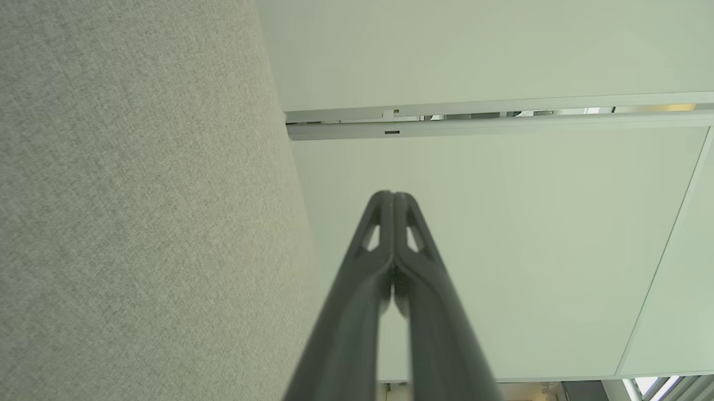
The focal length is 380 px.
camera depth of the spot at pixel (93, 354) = 186 millimeters
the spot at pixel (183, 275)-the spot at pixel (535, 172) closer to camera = The spot at pixel (183, 275)
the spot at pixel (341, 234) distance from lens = 1041 millimeters
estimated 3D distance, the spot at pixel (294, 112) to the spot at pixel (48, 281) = 733 millimeters
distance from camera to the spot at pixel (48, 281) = 163 millimeters
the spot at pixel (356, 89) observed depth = 810 millimeters
